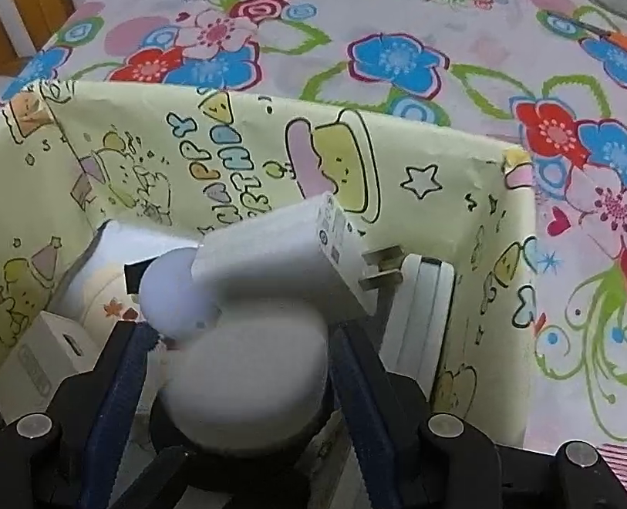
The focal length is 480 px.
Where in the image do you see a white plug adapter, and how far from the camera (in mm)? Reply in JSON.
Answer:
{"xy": [288, 257], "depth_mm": 160}

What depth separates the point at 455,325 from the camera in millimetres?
150

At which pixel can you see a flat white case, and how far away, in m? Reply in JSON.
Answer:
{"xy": [419, 327], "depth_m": 0.157}

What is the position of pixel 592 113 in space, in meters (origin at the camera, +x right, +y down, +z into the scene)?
(0.208, -0.095, 0.293)

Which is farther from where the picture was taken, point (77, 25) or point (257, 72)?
point (77, 25)

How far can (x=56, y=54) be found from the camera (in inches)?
13.78

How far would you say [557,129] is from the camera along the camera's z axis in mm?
283

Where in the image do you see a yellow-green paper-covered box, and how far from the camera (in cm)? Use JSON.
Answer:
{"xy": [242, 150], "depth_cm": 16.5}

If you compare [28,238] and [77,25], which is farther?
[77,25]

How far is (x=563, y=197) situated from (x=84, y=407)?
10.26 inches

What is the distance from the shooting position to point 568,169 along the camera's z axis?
0.852 feet

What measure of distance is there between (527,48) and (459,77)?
9.0cm

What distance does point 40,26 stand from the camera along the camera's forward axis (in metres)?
0.596

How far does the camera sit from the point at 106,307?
0.197 meters

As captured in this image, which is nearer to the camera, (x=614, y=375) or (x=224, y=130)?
(x=224, y=130)

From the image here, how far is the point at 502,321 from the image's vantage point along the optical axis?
0.375 feet

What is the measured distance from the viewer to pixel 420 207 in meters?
0.162

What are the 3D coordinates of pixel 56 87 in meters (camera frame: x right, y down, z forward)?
(-0.100, -0.066, 0.160)

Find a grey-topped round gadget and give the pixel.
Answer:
(250, 381)

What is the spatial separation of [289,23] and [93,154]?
236 millimetres

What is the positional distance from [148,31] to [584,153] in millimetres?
355
